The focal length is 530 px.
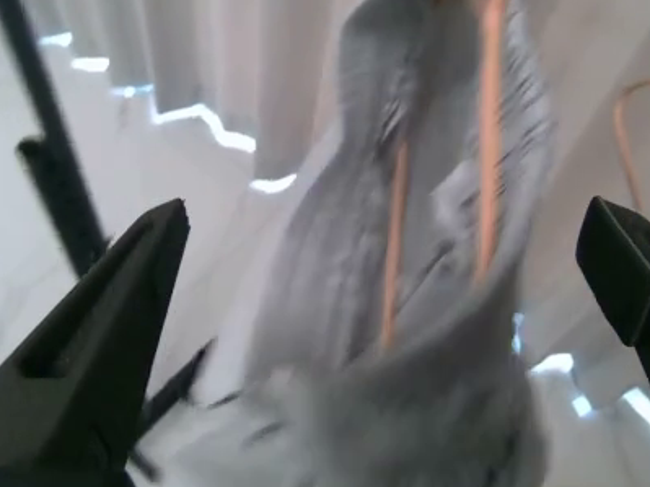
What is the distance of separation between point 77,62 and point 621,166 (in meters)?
1.509

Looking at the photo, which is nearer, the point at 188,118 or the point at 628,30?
the point at 628,30

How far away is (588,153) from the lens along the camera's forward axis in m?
0.841

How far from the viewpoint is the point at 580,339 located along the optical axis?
1.060 m

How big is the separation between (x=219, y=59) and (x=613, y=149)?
0.926 m

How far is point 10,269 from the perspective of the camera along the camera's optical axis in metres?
1.217

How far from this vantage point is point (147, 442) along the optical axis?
105.0 cm

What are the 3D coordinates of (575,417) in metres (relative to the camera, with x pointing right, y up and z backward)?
(0.555, -0.386, -1.158)

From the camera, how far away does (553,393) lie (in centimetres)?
118.1

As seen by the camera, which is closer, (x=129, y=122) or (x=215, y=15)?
(x=215, y=15)

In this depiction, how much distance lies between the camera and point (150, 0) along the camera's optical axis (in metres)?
1.254

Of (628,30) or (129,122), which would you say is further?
(129,122)

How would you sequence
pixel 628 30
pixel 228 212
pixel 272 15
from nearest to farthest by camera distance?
pixel 628 30 < pixel 272 15 < pixel 228 212

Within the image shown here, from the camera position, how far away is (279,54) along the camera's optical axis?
3.613 ft

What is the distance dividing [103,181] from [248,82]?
0.459 meters

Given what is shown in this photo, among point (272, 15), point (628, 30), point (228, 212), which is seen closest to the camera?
point (628, 30)

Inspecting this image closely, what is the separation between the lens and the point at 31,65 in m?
0.424

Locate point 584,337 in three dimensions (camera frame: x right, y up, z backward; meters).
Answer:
(0.522, -0.190, -1.051)

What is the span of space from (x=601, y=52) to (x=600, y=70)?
0.028 meters

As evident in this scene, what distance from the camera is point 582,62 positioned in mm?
758

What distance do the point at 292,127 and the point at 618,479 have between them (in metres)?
1.049

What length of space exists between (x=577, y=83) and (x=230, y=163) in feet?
3.078

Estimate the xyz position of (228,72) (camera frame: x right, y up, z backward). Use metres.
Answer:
(-0.238, 0.424, -1.311)
